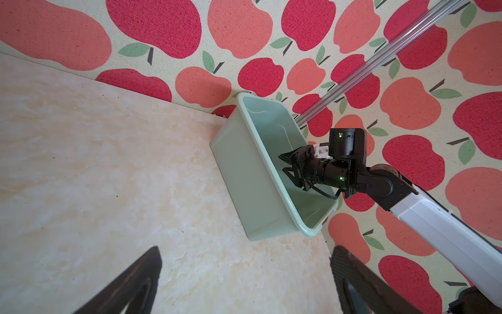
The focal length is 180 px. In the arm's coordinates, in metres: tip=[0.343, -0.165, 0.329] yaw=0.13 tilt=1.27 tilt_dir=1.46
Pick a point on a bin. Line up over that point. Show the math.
Bin: pixel (269, 219)
Where the gripper would land: (125, 298)
Error right in the picture ≈ 0.233 m
Error up in the picture ≈ 0.142 m
Picture right, in the arm's axes = (cos(yaw), sin(yaw)) = (cos(0.13), sin(0.13)) = (0.992, 0.130)
Picture up, in the arm's axes = (-sin(yaw), cos(yaw)) = (-0.130, 0.992)
Move = error right * picture right + error up * picture up = 0.233 * (0.992, 0.130) + 0.142 * (-0.130, 0.992) = (0.213, 0.171) m
New position = tip + move = (0.343, -0.165) + (0.213, 0.171) = (0.556, 0.006) m
Distance to move = sqrt(0.213^2 + 0.171^2) = 0.273 m
Lined up already (within 0.02 m)? 0.273 >= 0.02, so no
